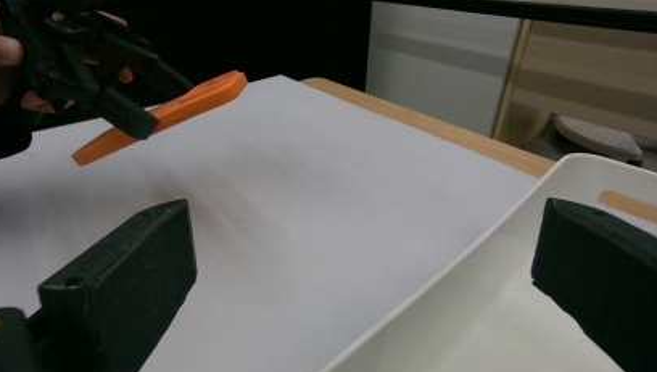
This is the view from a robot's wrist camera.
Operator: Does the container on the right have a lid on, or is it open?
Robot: Open at the top
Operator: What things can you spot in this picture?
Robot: There are dark gripper jaws, a long orange object, a white bin, and a table with a white surface.
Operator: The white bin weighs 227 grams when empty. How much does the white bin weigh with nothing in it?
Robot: 227 grams
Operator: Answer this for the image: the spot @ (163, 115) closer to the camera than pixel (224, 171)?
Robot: Yes
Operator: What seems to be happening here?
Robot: A slim object is being held up above a table by a gripper.
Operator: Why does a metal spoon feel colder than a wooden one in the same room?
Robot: Metal conducts heat away from your hand faster than wood does.
